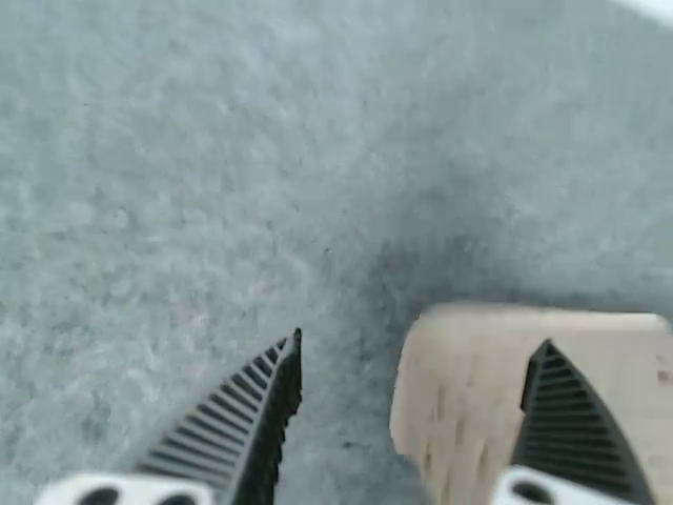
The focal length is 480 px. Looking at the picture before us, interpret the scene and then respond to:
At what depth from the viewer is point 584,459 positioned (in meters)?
0.082

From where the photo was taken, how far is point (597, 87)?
0.221 m

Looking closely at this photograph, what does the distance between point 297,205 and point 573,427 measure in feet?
0.503

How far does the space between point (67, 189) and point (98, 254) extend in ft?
0.098

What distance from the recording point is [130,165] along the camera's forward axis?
0.680 ft

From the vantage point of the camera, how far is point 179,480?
0.079m

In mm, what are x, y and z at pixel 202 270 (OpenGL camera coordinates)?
(-57, -10, -217)

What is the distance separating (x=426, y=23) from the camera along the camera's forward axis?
0.222m

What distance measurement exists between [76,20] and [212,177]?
8.4 cm

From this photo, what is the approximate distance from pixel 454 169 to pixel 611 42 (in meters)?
0.094

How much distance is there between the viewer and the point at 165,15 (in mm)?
205

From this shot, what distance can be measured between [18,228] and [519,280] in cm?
22.3

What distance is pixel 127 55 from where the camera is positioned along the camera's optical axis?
0.666 feet

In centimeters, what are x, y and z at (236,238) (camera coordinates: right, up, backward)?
(-4.2, 0.5, -21.8)

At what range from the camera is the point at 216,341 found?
0.219 meters

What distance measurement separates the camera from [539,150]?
0.222 meters

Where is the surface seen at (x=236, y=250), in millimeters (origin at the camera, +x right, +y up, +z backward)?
(-42, -1, -218)

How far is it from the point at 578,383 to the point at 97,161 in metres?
0.195
